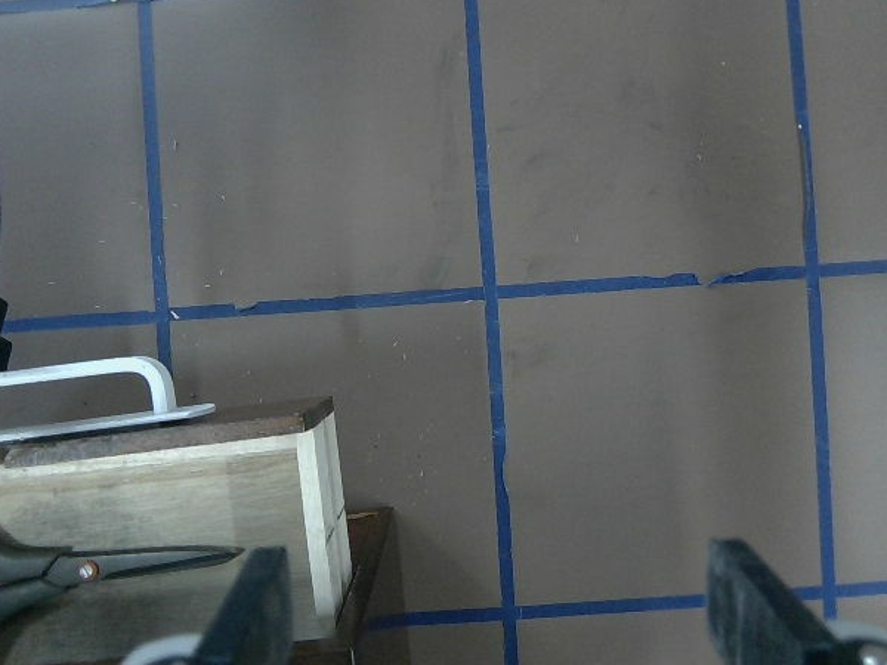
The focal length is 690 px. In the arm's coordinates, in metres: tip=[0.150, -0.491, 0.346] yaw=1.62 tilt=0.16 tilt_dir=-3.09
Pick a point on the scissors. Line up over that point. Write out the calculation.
Scissors: at (11, 575)
Going straight down, the gripper lands at: (464, 417)
Error right in the image ≈ -0.218 m
Error up in the image ≈ -0.051 m
Image right, in the arm's axes = (cos(yaw), sin(yaw)) = (cos(1.62), sin(1.62)) = (-0.049, 0.999)
Image up, in the arm's axes = (-sin(yaw), cos(yaw)) = (-0.999, -0.049)
Move = error right × image right + error up × image up = -0.218 × (-0.049, 0.999) + (-0.051) × (-0.999, -0.049) = (0.062, -0.215) m
New position = tip + move = (0.150, -0.491) + (0.062, -0.215) = (0.212, -0.706) m
Distance to move = √(0.062² + (-0.215)²) = 0.224 m
Lined up before the move (within 0.02 m)? 0.224 ≥ 0.02, so no
